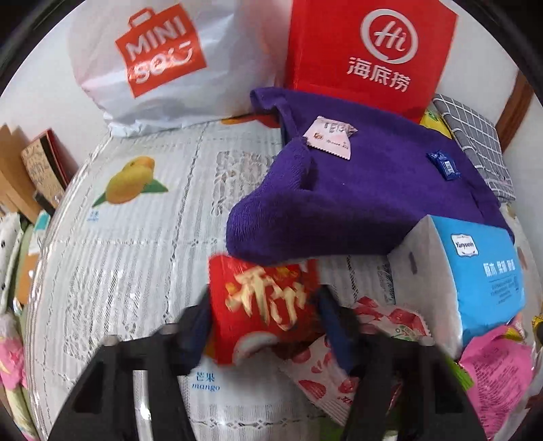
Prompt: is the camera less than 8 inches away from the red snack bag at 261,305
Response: Yes

